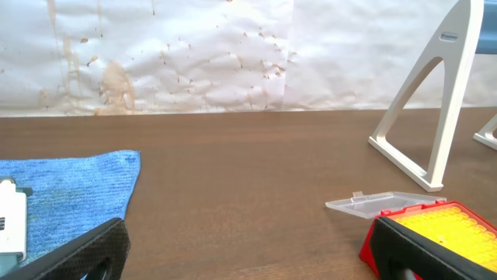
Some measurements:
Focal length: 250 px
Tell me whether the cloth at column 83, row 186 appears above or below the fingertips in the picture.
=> above
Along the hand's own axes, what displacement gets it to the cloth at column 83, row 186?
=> 0.245 m left / 0.145 m down / 0.207 m forward
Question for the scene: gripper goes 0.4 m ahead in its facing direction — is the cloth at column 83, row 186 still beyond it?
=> nope
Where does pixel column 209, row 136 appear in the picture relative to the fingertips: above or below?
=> above
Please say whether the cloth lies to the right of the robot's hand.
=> nope
